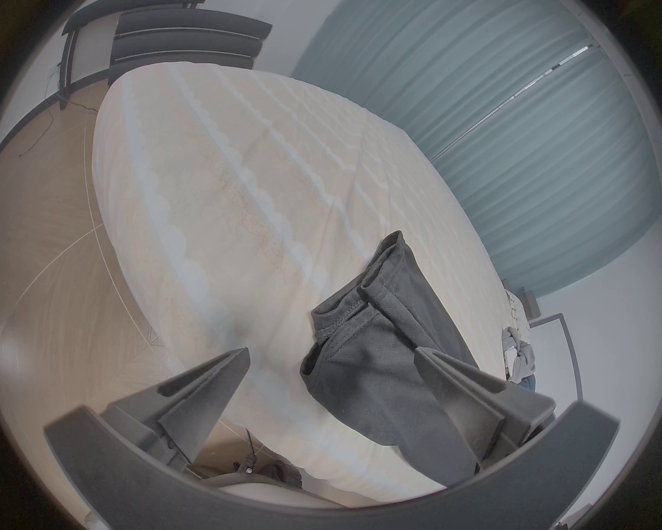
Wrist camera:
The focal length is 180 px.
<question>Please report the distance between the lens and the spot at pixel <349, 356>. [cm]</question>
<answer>12.4 centimetres</answer>
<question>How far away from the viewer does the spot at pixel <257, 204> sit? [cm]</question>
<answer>13.8 centimetres</answer>
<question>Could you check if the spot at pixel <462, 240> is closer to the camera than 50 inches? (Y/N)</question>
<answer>Y</answer>
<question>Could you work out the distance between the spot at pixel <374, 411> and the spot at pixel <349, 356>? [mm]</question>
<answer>54 millimetres</answer>
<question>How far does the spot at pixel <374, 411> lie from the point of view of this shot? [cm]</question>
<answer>11.5 centimetres</answer>
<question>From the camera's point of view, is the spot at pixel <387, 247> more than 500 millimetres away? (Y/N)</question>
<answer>N</answer>
